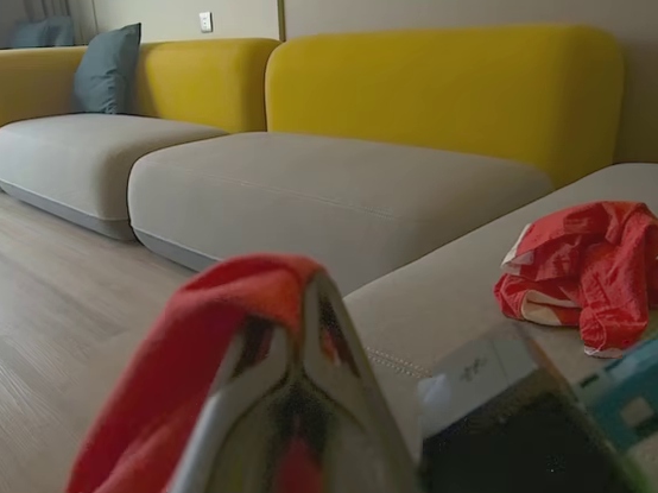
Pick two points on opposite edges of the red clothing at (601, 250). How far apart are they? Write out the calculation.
Real span ≈ 13.4 cm
Opposite edges: (568, 325), (623, 202)
Span in pixels = √((623 - 568)² + (325 - 202)²) = 135 px
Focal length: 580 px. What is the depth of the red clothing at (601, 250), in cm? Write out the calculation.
Distance from the camera = focal length × real span / span in pixels = 580 × 13.4 / 135 = 57.6 cm
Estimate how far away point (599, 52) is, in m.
1.323
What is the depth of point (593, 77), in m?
1.328
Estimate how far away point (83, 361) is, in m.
1.254
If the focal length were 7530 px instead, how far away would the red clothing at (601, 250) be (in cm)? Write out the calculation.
Distance from the camera = focal length × real span / span in pixels = 7530 × 13.4 / 135 = 747.4 cm
